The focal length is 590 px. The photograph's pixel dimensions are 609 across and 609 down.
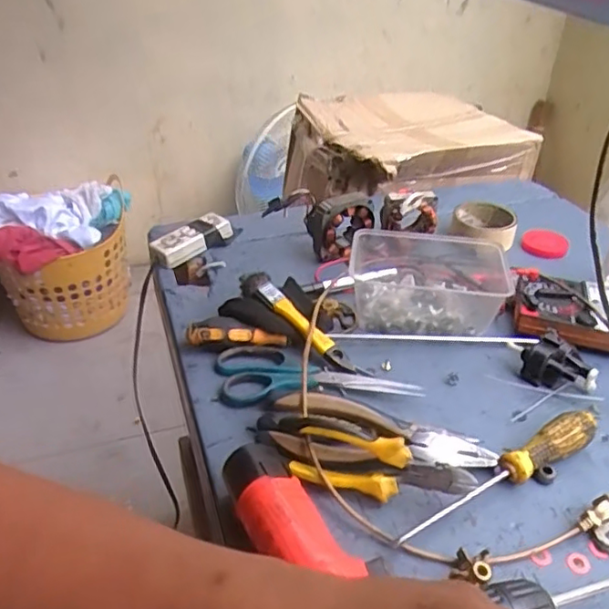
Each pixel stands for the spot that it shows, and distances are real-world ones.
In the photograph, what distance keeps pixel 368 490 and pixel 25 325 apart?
4.942ft

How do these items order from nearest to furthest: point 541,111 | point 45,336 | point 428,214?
point 428,214
point 45,336
point 541,111

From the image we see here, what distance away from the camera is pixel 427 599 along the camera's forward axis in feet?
0.84

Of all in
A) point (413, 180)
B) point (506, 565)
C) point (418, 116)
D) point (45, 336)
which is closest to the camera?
point (506, 565)

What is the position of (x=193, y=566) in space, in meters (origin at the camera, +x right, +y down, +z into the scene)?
(-0.053, 0.125, 0.283)

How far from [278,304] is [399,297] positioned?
0.451 feet

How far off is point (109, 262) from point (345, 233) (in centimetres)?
102.7

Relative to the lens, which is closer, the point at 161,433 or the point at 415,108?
the point at 415,108

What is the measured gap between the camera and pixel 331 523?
47.2cm

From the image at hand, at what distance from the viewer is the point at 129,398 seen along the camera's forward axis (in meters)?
1.50

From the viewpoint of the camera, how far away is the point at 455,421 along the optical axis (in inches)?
21.67

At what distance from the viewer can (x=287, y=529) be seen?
0.41 meters

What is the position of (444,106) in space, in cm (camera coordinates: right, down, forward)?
(28.7, -40.7, 122.1)

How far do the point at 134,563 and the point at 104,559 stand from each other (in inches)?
0.59

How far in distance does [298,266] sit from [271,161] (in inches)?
36.97

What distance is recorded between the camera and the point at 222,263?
0.78 meters

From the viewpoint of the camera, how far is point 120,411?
151.5cm

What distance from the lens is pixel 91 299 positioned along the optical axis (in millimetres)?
1675

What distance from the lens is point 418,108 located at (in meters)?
1.22

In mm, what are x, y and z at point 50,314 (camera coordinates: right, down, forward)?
(-711, 27, 1665)

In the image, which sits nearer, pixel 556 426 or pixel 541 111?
pixel 556 426

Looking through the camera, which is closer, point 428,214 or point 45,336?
point 428,214

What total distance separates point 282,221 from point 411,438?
0.43 meters
